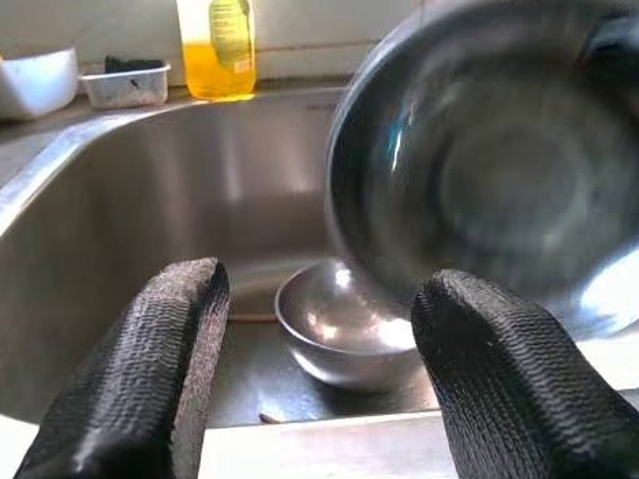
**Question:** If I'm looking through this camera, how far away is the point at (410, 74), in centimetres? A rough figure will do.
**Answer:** The depth at the point at (410, 74) is 23 centimetres.

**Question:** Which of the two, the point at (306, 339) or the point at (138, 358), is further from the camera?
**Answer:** Measured from the camera, the farther of the point at (306, 339) and the point at (138, 358) is the point at (306, 339).

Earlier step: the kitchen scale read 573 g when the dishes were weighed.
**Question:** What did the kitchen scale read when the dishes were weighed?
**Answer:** 573 g

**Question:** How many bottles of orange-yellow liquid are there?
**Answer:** One

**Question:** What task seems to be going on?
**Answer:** The gripper seems to be handling metal dishes at a kitchen sink, perhaps to wash them.

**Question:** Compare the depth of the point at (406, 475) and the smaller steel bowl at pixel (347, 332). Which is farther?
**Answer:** In terms of distance to the camera, between the point at (406, 475) and the smaller steel bowl at pixel (347, 332) the larger belongs to the smaller steel bowl at pixel (347, 332).

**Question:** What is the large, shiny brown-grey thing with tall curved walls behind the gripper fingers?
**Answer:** It is a stainless steel sink basin.

